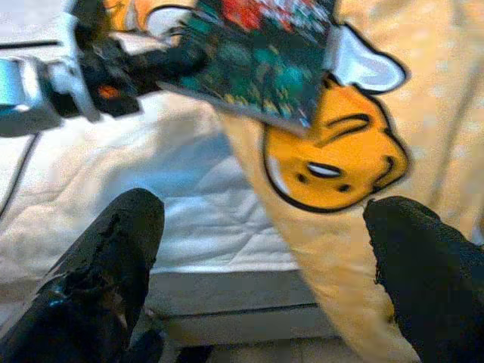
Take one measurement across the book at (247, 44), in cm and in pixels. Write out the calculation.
Actual size ≈ 13.4 cm
Edge pixels: (185, 24), (326, 70)
Apparent size = √((326 − 185)² + (70 − 24)²) = 148 px
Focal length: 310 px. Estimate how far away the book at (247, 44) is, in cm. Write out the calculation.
Depth = focal length × actual size ÷ apparent size = 310 × 13.4 ÷ 148 = 28.1 cm
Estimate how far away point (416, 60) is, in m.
0.261
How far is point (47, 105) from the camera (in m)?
0.235
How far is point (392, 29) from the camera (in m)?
0.289
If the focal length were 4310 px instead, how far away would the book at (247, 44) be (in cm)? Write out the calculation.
Depth = focal length × actual size ÷ apparent size = 4310 × 13.4 ÷ 148 = 390.2 cm
